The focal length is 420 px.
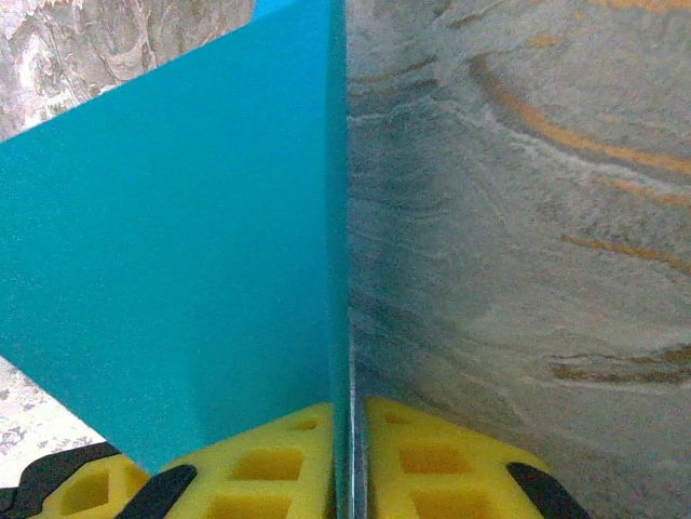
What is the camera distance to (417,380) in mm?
92

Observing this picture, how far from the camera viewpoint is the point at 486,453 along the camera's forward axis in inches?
2.62

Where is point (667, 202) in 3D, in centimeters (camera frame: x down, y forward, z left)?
(-0.7, 5.1, -3.9)

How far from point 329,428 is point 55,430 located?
688 mm

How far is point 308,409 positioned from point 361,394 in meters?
0.027

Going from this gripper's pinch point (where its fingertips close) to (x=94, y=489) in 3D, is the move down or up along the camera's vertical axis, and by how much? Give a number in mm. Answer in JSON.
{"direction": "down", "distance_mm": 25}

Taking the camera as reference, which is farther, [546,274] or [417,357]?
[417,357]

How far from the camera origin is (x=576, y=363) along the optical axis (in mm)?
65

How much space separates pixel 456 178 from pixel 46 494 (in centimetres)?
12.1

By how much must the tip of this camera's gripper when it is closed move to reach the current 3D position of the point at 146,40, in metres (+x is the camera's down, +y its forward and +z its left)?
(-0.108, 0.045, 0.067)

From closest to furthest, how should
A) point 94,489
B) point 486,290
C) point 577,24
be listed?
point 577,24
point 486,290
point 94,489

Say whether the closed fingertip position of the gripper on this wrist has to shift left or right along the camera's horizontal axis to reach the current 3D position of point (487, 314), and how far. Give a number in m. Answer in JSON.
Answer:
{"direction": "right", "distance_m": 0.024}

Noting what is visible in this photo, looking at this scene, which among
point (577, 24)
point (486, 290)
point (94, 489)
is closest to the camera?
point (577, 24)

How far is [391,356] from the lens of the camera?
0.096 metres

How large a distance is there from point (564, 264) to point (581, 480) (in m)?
0.038

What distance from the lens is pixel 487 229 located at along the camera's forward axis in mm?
70

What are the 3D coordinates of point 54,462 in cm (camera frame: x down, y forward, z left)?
(5.4, 11.1, 7.8)

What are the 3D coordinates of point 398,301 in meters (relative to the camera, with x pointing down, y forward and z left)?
(0.009, 0.089, -0.011)

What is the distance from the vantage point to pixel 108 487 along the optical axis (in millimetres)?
110

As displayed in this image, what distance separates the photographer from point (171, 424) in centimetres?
9.6

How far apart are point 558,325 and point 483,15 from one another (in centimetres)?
4.8

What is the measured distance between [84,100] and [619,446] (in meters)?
0.242

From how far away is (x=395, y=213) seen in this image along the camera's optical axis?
0.272ft

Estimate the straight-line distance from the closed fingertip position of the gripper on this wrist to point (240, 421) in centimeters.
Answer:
2.5

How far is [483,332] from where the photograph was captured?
76 mm

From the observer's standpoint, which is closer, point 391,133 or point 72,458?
point 391,133

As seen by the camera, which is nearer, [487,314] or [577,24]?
[577,24]
